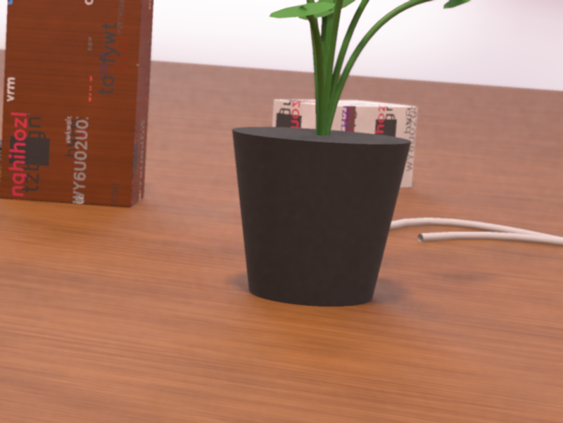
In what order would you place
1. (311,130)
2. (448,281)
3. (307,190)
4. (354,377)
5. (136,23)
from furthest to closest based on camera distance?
(136,23) → (448,281) → (311,130) → (307,190) → (354,377)

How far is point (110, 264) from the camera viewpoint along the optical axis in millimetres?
782

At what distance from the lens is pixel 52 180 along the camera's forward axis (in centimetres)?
103.0

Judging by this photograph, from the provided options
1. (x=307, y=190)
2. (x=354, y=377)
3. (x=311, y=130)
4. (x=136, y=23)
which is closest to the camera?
(x=354, y=377)

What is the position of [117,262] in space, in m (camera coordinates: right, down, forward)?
(-0.095, 0.030, 0.789)

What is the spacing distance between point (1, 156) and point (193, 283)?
1.128ft

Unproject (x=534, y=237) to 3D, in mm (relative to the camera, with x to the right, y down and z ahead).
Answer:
(182, 19, 980)

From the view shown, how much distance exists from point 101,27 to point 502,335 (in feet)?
1.556

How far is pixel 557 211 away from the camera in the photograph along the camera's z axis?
1.189 meters

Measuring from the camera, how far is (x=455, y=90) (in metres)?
4.401

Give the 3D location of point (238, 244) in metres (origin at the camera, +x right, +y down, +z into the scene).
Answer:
(-0.028, 0.022, 0.884)

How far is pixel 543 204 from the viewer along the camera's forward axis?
1.243 meters

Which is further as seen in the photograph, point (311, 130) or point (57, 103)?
point (57, 103)

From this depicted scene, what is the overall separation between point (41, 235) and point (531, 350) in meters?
0.367

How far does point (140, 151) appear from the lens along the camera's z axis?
3.471 ft

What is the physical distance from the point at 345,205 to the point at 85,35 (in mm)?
397

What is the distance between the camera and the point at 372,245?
2.304 ft

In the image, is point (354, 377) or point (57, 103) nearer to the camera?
point (354, 377)

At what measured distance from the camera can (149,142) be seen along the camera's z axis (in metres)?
1.627

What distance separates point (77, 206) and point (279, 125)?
11.37 inches

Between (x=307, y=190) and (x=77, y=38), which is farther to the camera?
(x=77, y=38)

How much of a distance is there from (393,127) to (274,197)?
1.980ft

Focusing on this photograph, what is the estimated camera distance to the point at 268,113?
2393 millimetres
